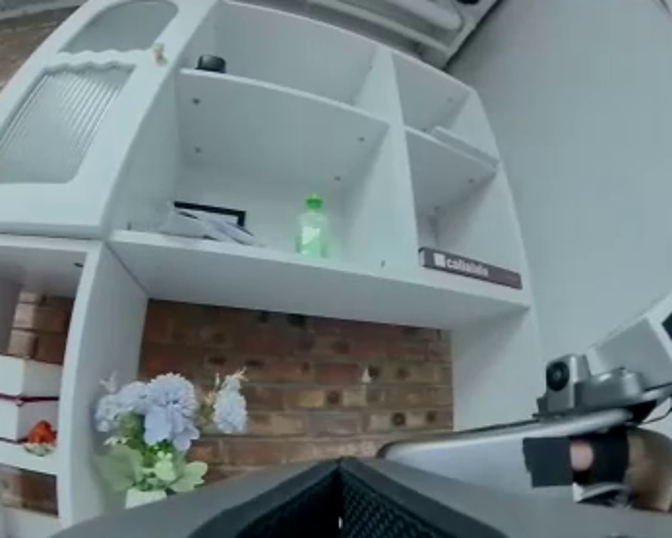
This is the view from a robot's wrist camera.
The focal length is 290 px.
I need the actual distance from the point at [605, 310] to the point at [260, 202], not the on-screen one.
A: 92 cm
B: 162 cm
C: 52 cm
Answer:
A: 92 cm
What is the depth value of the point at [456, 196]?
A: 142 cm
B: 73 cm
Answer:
B: 73 cm
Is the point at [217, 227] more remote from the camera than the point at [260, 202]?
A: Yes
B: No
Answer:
B: No
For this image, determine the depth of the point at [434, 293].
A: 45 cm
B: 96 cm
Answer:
A: 45 cm
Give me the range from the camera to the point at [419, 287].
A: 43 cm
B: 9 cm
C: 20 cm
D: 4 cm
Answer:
A: 43 cm
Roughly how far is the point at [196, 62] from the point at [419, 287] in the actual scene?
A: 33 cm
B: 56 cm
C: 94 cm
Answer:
B: 56 cm
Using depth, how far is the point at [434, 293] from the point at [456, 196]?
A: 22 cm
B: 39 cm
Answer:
B: 39 cm
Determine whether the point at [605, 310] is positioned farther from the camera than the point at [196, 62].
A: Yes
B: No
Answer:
A: Yes
